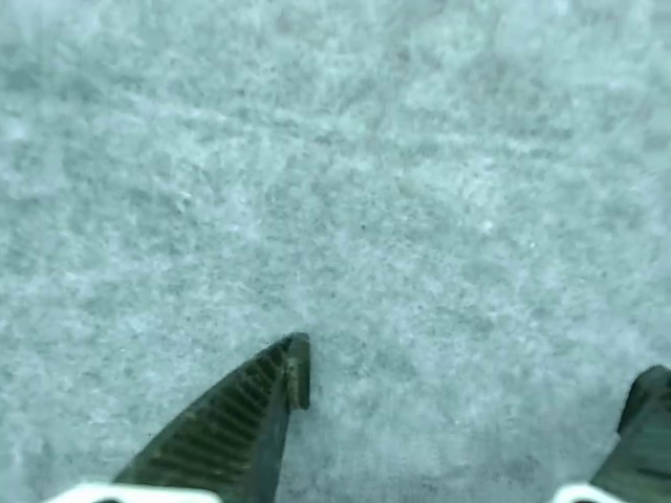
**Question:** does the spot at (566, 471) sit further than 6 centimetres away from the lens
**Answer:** yes

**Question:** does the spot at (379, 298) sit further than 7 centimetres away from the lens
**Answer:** yes

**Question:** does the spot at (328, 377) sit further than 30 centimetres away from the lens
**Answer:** no

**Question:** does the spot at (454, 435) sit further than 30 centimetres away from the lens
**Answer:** no

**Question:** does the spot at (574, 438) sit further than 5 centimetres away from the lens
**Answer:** yes

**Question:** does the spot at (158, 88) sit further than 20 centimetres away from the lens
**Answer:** no

